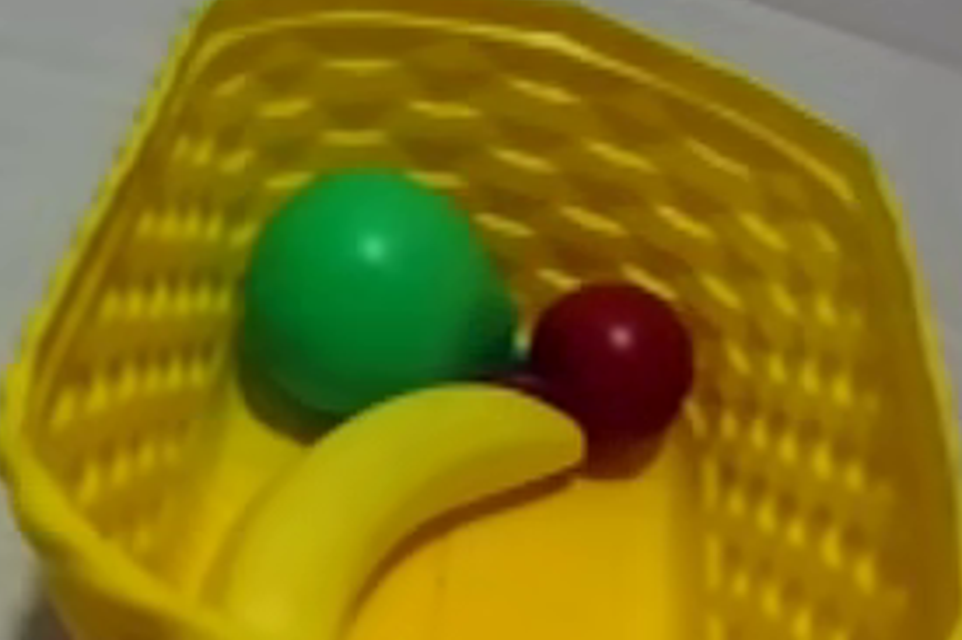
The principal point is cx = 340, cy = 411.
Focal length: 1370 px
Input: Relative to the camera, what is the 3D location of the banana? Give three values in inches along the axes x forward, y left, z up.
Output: (12.7, -0.4, -0.8)
